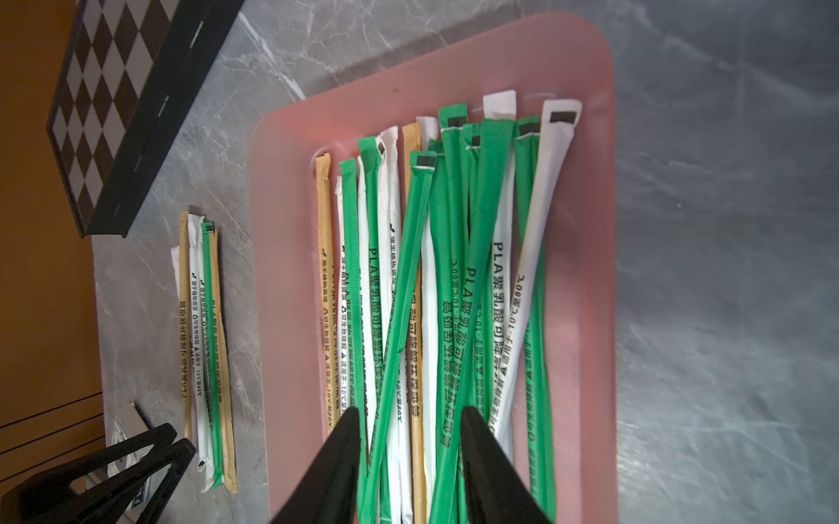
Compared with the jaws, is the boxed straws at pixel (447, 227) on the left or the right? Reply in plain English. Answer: To center on the boxed straws at pixel (447, 227), the arm must translate right.
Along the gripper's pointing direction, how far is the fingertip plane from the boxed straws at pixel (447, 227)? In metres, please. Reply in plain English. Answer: To be level with the boxed straws at pixel (447, 227), the gripper must still advance 0.086 metres.
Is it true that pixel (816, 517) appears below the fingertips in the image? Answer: Yes.
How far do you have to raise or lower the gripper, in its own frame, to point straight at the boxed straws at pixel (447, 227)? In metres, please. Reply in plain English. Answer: The gripper's vertical error to the boxed straws at pixel (447, 227), expressed in its own frame, is 0.030 metres up.
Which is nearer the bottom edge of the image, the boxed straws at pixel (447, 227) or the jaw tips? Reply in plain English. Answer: The jaw tips are closer to the bottom edge than the boxed straws at pixel (447, 227).
